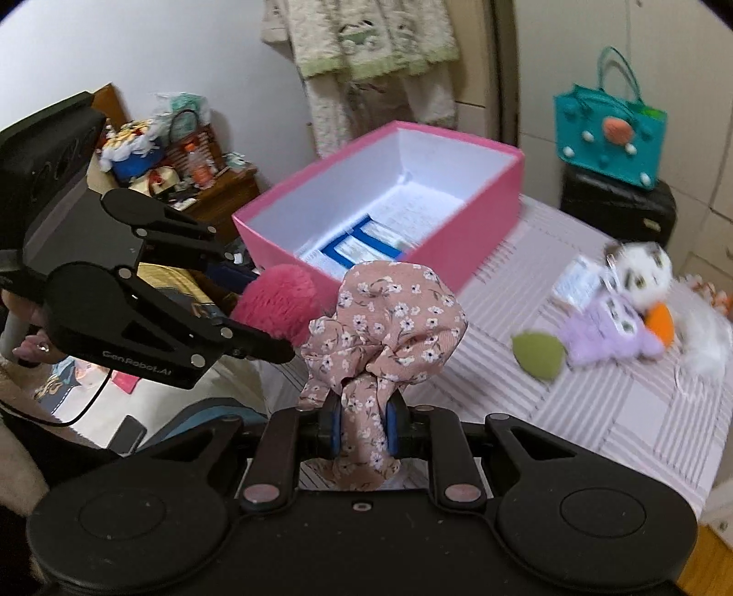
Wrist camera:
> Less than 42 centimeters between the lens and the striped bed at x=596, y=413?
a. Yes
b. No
a
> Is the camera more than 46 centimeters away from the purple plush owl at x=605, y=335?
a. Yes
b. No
b
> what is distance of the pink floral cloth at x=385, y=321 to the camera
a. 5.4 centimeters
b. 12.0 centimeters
b
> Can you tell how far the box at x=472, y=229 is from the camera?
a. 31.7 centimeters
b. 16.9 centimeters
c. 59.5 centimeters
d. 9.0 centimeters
a
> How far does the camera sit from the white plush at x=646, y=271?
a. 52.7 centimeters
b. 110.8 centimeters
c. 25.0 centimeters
c
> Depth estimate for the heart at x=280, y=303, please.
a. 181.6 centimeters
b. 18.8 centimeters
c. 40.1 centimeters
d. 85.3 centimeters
b
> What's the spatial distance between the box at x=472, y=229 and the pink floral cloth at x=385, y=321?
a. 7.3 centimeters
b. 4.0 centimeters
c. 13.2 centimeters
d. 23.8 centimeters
d
